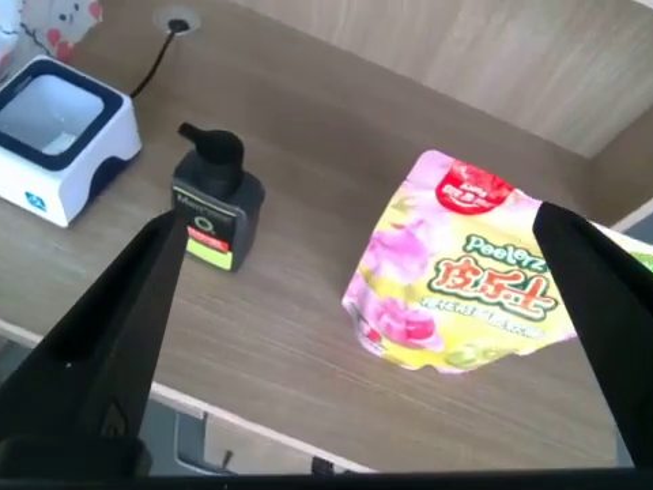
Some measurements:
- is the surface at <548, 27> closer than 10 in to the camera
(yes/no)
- No.
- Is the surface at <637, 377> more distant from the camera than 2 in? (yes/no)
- Yes.
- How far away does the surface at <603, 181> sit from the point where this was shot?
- 22.2 in.
